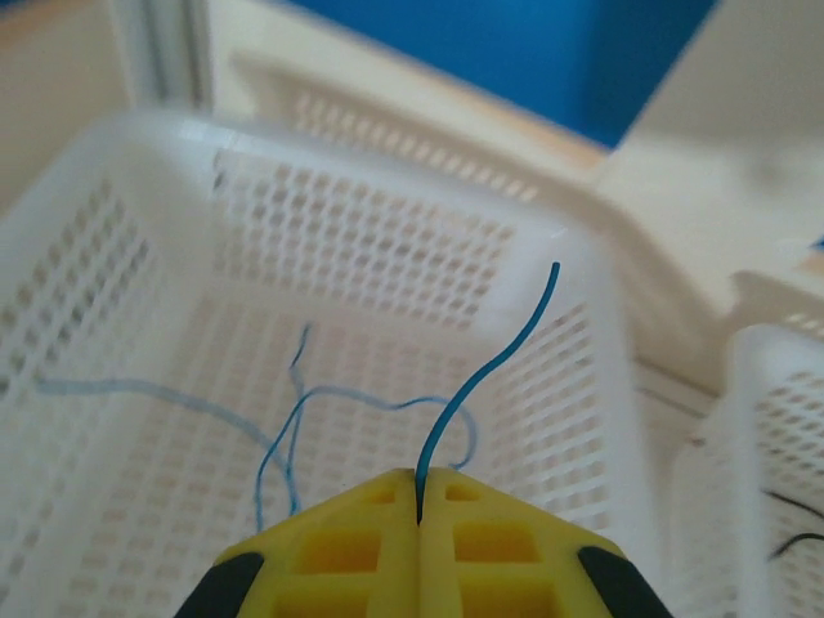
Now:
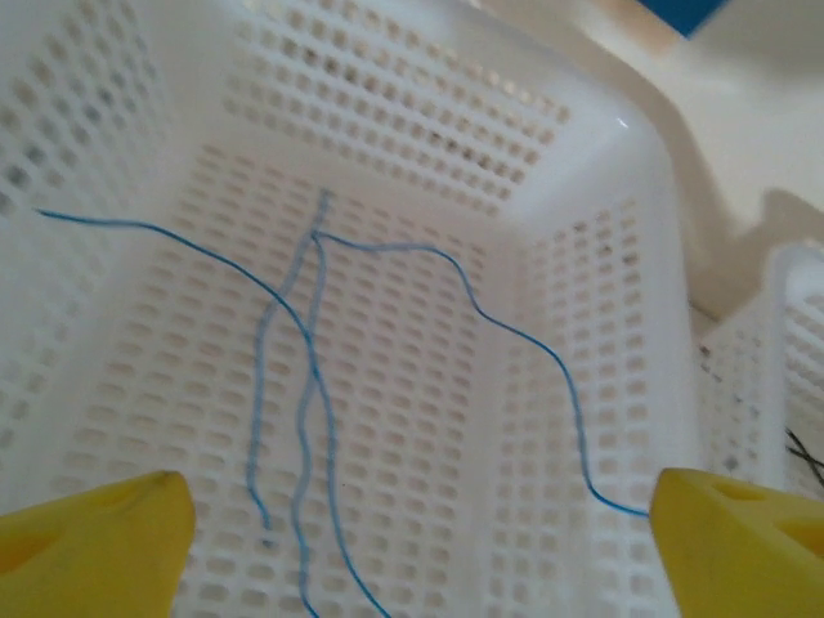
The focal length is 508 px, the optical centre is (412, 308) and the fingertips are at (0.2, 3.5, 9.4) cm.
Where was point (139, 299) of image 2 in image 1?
[133, 448]
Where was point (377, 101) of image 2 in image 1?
[342, 246]
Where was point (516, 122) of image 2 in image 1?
[468, 247]
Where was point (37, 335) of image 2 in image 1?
[35, 493]
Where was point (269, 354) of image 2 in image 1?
[253, 487]
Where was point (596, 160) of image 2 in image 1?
[545, 270]
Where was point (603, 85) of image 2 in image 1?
[538, 204]
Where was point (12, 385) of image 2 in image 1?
[9, 542]
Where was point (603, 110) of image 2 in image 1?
[540, 226]
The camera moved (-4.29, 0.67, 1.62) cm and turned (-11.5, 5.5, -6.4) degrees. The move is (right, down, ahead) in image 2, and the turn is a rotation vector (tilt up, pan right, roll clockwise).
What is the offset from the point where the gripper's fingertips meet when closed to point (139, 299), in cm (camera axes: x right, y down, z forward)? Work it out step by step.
Match in image 1: (133, 448)
Lens distortion: small
Corrected for the turn = (133, 448) rotated by (11.5, -5.5, 6.4) degrees = (66, 313)
Shift in x = 66 − 139 = -73 px
Pixels from centre = 66 − 412 = -346 px
Depth = (focal length × move right − pixels from centre × move ahead) / shift = (508 × (-4.29) − (-346) × 1.62) / (-73) = (-2179.32 − (-560.52)) / (-73) = -1618.8 / (-73) = 22.2 cm
Right of the camera = (x − centre x) × depth / focal length = (139 − 412) × 22.2 / 508 = -11.9 cm
Down from the camera = (y − centre y) × depth / focal length = (299 − 308) × 22.2 / 508 = -0.4 cm
From the fingertips = (right, down, depth) − fingertips = (-11.9, -0.4, 22.2) − (0.2, 3.5, 9.4) = (-12.1, -3.9, 12.8) cm
Is that point where the fingertips would close? no
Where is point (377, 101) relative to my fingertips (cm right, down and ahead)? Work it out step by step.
Match in image 1: (342, 246)
Lens distortion: small
Corrected for the turn = (342, 246) rotated by (11.5, -5.5, 6.4) degrees = (301, 125)
Shift in x = 301 − 377 = -76 px
Pixels from centre = 301 − 412 = -111 px
Depth = (focal length × move right − pixels from centre × move ahead) / shift = (508 × (-4.29) − (-111) × 1.62) / (-76) = (-2179.32 − (-179.82)) / (-76) = -1999.5 / (-76) = 26.3 cm
Right of the camera = (x − centre x) × depth / focal length = (377 − 412) × 26.3 / 508 = -1.8 cm
Down from the camera = (y − centre y) × depth / focal length = (101 − 308) × 26.3 / 508 = -10.7 cm
From the fingertips = (right, down, depth) − fingertips = (-1.8, -10.7, 26.3) − (0.2, 3.5, 9.4) = (-2.0, -14.2, 16.9) cm
Is that point where the fingertips would close? no
